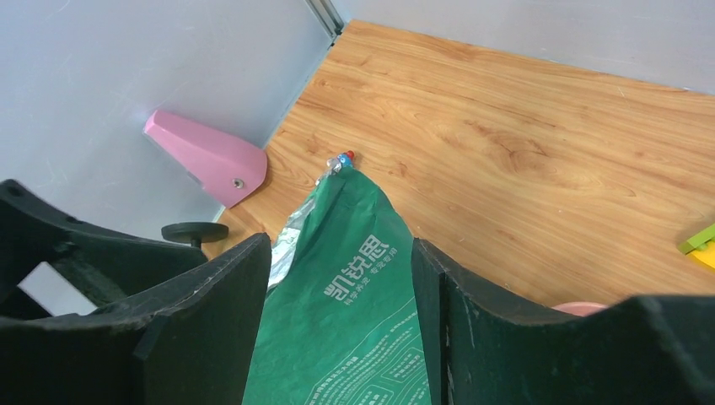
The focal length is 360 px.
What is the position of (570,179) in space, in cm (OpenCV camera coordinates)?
(27.7, -2.7, 45.9)

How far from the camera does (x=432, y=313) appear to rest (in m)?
0.107

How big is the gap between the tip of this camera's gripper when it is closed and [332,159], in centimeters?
44.9

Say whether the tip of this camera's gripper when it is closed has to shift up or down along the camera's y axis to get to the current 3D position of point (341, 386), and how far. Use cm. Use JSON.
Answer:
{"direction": "down", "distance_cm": 9.5}

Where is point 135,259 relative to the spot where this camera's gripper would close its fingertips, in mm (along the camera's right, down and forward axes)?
(-131, 19, 75)

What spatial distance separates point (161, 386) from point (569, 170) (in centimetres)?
51.0

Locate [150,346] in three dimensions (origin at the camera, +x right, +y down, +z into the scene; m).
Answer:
(-0.036, 0.026, 0.063)

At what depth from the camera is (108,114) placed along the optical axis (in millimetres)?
544

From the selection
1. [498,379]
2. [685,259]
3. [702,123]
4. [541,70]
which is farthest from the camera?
[541,70]

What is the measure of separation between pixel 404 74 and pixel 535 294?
1.343 feet

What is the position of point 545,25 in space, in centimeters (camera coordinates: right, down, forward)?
(25.4, -23.1, 47.4)

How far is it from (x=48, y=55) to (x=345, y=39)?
0.481 m

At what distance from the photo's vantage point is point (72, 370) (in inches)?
1.99

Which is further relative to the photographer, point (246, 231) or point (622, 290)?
point (246, 231)

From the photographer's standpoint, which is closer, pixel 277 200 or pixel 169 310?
pixel 169 310

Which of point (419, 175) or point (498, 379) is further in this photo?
point (419, 175)

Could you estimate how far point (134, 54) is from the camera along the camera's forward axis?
53.5cm

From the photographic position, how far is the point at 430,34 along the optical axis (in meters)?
0.634

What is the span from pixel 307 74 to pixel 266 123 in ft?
0.461

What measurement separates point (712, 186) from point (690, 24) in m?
0.175

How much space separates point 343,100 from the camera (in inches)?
26.40

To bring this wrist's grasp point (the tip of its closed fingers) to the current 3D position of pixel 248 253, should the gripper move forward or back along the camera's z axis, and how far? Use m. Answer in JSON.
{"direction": "back", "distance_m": 0.029}

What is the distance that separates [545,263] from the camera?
438 millimetres

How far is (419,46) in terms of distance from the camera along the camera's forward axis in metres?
0.639

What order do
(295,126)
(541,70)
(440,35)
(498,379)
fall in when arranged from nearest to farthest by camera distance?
1. (498,379)
2. (541,70)
3. (440,35)
4. (295,126)

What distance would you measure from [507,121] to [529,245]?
18.3 cm

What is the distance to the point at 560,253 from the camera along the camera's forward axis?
434 millimetres
